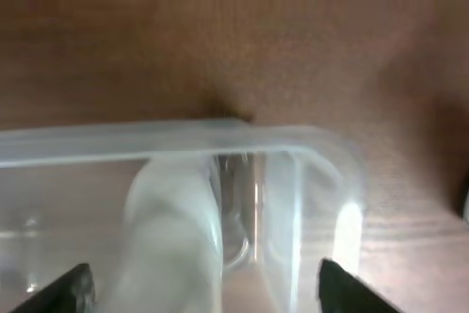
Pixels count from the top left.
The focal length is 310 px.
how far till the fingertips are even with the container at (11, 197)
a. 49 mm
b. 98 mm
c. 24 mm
b

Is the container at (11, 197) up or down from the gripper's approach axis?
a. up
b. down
b

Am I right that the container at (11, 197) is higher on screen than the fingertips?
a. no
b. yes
b

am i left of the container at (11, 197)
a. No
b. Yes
a

